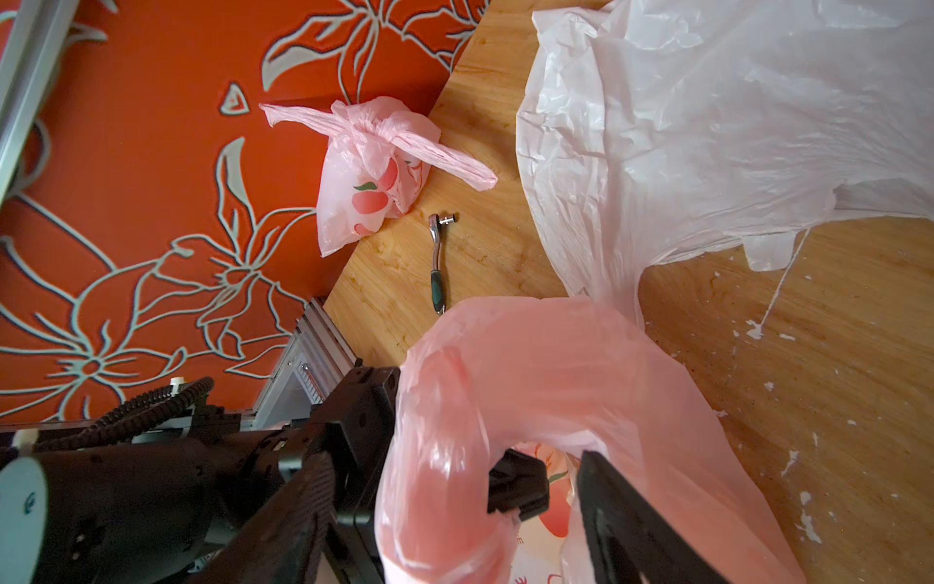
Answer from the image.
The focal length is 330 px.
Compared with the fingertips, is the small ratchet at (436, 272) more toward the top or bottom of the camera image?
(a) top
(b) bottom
(a) top
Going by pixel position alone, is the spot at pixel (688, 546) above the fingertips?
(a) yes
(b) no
(b) no
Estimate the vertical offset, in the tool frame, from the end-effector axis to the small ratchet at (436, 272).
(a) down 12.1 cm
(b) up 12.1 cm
(a) down 12.1 cm
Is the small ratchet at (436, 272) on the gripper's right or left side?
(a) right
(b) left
(b) left
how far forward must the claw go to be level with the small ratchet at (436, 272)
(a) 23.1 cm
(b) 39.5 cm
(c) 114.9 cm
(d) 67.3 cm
(b) 39.5 cm
